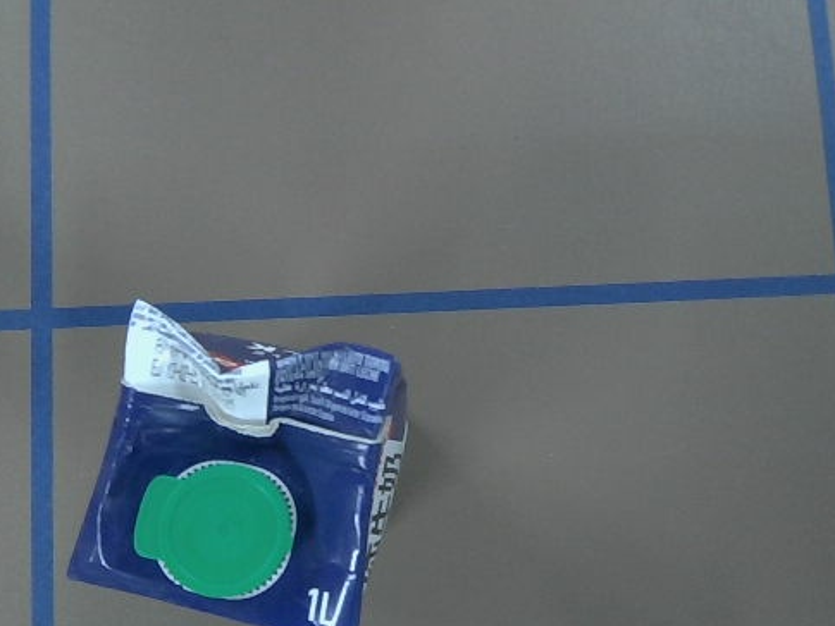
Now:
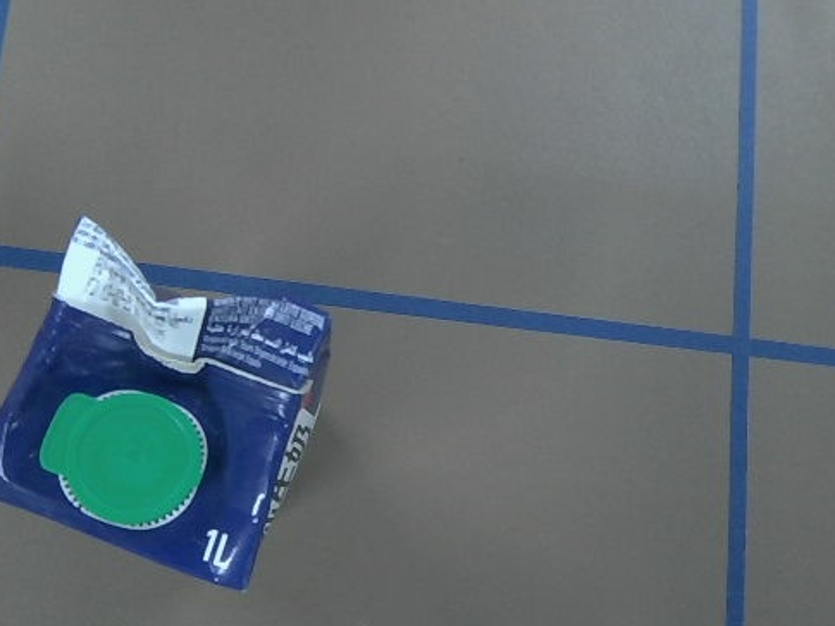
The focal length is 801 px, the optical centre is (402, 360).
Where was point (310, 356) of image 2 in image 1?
[382, 403]
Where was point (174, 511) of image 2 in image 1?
[273, 575]
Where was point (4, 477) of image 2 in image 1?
[106, 565]
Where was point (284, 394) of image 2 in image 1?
[362, 445]
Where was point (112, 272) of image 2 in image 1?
[174, 350]
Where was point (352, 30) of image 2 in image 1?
[384, 27]
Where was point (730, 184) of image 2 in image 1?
[812, 111]
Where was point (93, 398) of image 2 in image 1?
[176, 477]
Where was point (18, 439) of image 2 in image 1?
[112, 526]
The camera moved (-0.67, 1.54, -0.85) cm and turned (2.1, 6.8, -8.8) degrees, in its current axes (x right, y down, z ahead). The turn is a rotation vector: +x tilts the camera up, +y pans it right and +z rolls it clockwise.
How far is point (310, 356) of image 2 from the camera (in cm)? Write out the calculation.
In image 1: (382, 403)
Lens distortion: small
Without the rotation = (382, 403) rotated by (-2.1, -6.8, 8.8) degrees = (278, 422)
Shift in y = 422 - 356 = 66 px
Pixels from centre = 422 - 360 = 62 px
Depth = (focal length * move down - pixels from centre * move ahead) / shift = (801 * 1.54 - 62 * (-0.85)) / 66 = (1233.54 - (-52.7)) / 66 = 1286.24 / 66 = 19.5 cm
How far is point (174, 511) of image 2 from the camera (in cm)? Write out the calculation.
In image 1: (273, 575)
Lens distortion: small
Without the rotation = (273, 575) rotated by (-2.1, -6.8, 8.8) degrees = (136, 583)
Shift in y = 583 - 511 = 72 px
Pixels from centre = 583 - 360 = 223 px
Depth = (focal length * move down - pixels from centre * move ahead) / shift = (801 * 1.54 - 223 * (-0.85)) / 72 = (1233.54 - (-189.55)) / 72 = 1423.09 / 72 = 19.8 cm
